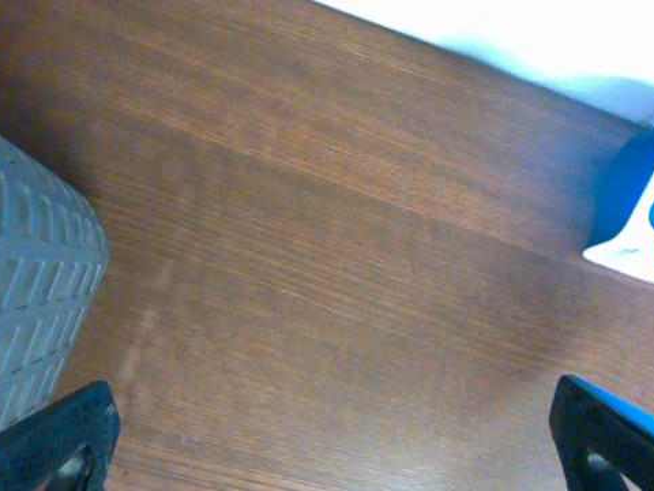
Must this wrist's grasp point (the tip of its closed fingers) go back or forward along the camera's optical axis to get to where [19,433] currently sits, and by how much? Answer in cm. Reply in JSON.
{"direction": "back", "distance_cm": 2.4}

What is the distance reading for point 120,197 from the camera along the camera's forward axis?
365mm

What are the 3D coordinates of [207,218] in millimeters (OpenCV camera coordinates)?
(-99, -22, 370)

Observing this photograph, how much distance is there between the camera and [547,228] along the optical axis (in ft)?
1.30

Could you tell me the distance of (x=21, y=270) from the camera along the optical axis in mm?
202

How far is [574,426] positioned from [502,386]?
32.3 cm

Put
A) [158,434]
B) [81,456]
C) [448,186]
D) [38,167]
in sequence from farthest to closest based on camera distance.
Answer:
[448,186] → [158,434] → [38,167] → [81,456]

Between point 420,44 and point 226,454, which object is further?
point 420,44

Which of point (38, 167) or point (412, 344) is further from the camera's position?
point (412, 344)

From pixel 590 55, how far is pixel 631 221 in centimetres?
13.9

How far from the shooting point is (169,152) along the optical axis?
0.37 m

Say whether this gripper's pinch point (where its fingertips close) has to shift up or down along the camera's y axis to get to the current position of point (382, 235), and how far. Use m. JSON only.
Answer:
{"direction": "up", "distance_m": 0.043}

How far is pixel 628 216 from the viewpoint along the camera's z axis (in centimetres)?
34.0

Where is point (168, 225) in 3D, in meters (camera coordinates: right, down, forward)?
(-0.130, -0.016, 0.366)

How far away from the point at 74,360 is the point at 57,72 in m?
0.23

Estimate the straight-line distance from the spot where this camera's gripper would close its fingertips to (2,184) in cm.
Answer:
16.5

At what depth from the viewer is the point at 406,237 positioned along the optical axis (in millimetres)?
383

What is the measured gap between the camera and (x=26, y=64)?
14.43 inches

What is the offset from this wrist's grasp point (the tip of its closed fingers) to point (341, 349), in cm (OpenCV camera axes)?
(1.1, 5.3, 27.5)

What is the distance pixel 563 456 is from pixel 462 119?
35.2 cm

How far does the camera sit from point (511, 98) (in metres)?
0.40

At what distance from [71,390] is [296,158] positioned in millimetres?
258

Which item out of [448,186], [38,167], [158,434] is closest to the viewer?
[38,167]

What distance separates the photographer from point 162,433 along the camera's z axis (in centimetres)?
35.3

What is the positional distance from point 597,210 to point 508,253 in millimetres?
94

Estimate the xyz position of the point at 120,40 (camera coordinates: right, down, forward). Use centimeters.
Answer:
(-17.4, -17.3, 37.5)
